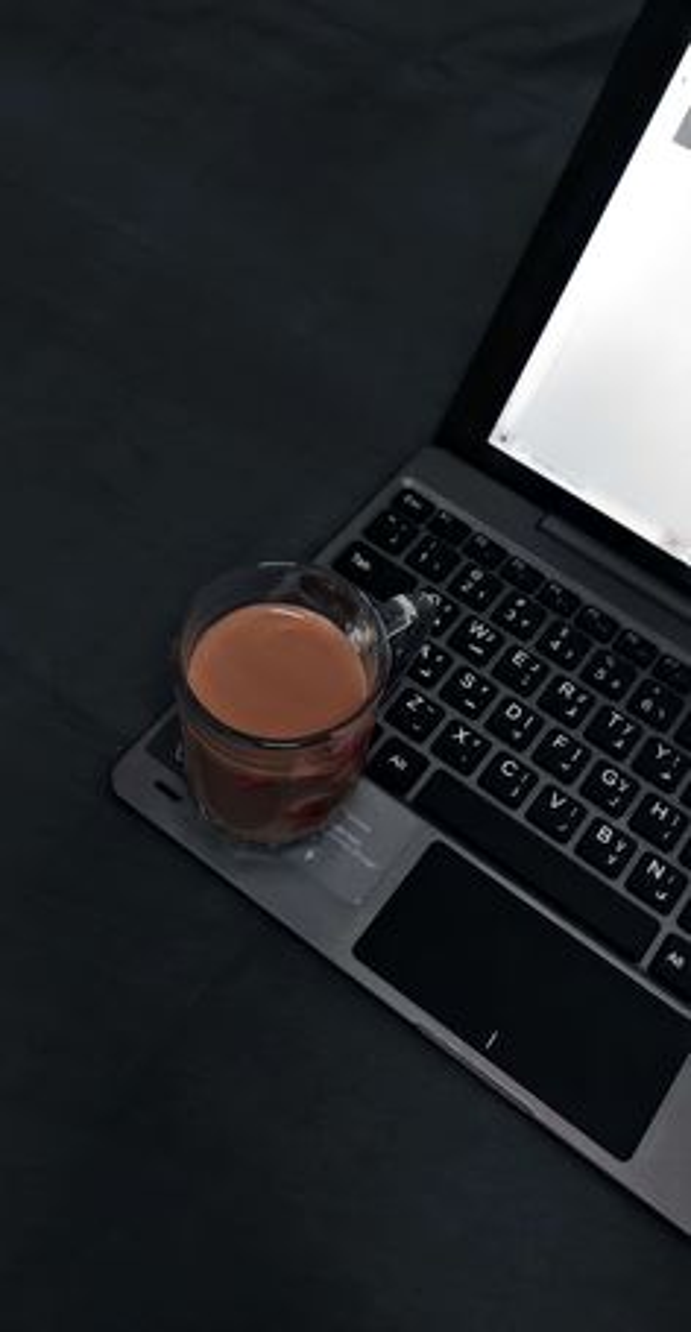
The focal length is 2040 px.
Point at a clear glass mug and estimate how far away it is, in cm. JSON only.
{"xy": [303, 762], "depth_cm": 57.7}
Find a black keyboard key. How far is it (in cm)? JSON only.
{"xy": [537, 865], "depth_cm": 61.7}
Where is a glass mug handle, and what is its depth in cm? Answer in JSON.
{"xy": [405, 627], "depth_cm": 63.0}
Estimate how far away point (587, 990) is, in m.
0.606
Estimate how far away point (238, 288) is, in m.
0.743
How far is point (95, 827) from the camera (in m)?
0.620
